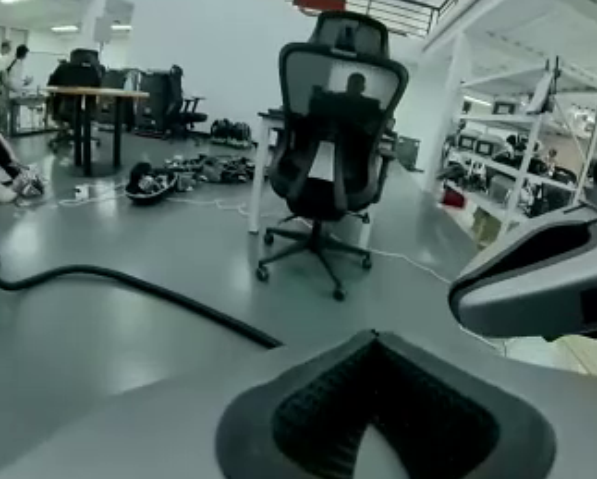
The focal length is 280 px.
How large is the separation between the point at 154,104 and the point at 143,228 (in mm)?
3352

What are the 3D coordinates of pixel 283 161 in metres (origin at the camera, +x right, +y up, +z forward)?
(-0.072, 0.339, 1.220)

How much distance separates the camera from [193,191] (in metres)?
2.42

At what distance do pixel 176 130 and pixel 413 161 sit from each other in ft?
17.60

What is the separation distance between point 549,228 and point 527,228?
1.7 centimetres

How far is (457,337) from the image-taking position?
45.10 inches

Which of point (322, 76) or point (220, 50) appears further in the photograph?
point (220, 50)

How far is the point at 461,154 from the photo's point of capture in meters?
2.64

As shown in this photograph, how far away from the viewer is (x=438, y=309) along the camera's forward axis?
1324mm

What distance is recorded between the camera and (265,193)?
8.730 ft

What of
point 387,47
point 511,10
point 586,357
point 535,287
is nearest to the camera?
point 535,287

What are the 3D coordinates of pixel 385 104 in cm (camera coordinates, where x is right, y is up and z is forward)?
(32.7, 53.3, 98.1)

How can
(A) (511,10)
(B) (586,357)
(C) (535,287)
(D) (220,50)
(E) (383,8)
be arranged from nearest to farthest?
(C) (535,287)
(B) (586,357)
(A) (511,10)
(D) (220,50)
(E) (383,8)

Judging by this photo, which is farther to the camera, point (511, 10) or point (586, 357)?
point (511, 10)

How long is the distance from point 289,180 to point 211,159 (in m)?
2.02

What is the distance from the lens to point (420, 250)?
6.417ft

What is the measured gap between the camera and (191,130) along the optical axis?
4648mm

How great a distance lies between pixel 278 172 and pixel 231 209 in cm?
104.7

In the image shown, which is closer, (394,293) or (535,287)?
(535,287)

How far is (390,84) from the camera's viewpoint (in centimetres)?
92.7

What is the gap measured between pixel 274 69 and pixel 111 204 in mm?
3511

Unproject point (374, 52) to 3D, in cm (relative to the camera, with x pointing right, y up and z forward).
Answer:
(26.7, 72.8, 91.2)

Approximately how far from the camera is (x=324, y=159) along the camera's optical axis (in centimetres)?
111.2
